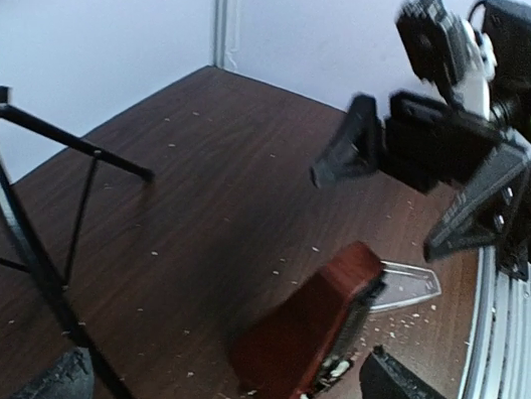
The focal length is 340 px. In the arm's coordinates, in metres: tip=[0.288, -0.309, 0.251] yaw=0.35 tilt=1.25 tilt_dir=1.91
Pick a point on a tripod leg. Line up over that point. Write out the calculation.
Tripod leg: at (18, 117)
Spot straight below the gripper: below the image
Error right in the image ≈ -0.164 m
Error up in the image ≈ 0.177 m
Image right, in the arm's axes = (cos(yaw), sin(yaw)) = (cos(0.35), sin(0.35)) = (0.939, 0.343)
Image up, in the arm's axes = (-sin(yaw), cos(yaw)) = (-0.343, 0.939)
Move = error right × image right + error up × image up = -0.164 × (0.939, 0.343) + 0.177 × (-0.343, 0.939) = (-0.215, 0.110) m
Goal = tip + move = (0.288, -0.309) + (-0.215, 0.110) = (0.073, -0.199) m
Length of the move = √((-0.215)² + 0.110²) = 0.242 m
Lined up already (within 0.02 m)? 0.242 ≥ 0.02, so no
